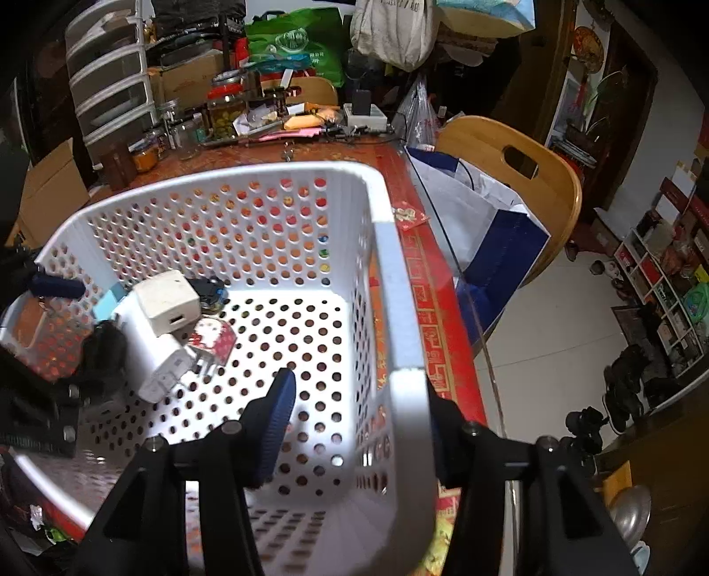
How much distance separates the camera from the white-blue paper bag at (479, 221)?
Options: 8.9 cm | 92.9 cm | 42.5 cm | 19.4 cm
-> 42.5 cm
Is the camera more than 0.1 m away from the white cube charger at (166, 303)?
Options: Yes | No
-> Yes
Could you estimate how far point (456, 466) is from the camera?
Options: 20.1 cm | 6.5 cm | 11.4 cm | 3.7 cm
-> 6.5 cm
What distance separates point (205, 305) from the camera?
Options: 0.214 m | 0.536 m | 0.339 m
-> 0.214 m
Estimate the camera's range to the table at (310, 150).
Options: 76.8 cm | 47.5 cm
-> 47.5 cm
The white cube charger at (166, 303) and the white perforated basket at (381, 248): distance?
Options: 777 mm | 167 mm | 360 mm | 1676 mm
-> 167 mm
